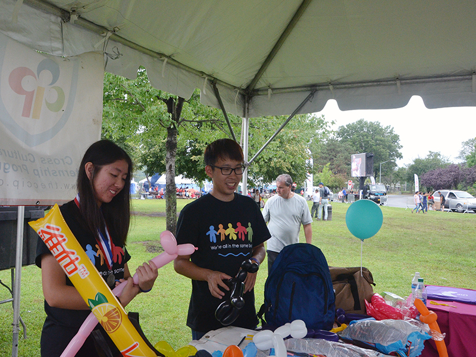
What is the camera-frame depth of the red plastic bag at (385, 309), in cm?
234.4
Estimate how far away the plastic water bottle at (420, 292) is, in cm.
248.2
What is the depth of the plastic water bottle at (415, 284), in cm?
252.1
